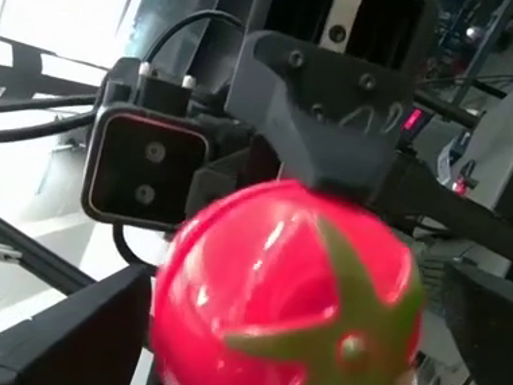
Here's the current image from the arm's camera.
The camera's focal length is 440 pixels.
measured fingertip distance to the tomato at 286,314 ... 4.0 centimeters
